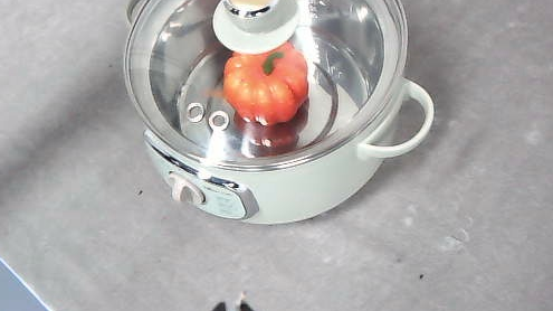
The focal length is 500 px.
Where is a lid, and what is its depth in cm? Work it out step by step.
Pixel: (288, 102)
Edges: (125, 60), (404, 60)
Size in the image = 404 - 125 = 279 px
True size ~ 24.1 cm
Depth = focal length * true size / size in the image = 500 * 24.1 / 279 = 43.2 cm
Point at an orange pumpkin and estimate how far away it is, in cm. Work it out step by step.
Pixel: (264, 84)
Edges: (224, 94), (306, 78)
Size in the image = sqrt((306 - 224)**2 + (94 - 78)**2) = 84 px
True size ~ 8.0 cm
Depth = focal length * true size / size in the image = 500 * 8.0 / 84 = 47.6 cm
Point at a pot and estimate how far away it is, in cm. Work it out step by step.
Pixel: (225, 163)
Edges: (145, 121), (405, 37)
Size in the image = sqrt((405 - 145)**2 + (121 - 37)**2) = 273 px
True size ~ 22.3 cm
Depth = focal length * true size / size in the image = 500 * 22.3 / 273 = 40.8 cm
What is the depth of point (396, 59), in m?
0.407
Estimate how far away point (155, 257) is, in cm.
52.2
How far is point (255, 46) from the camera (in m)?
0.394
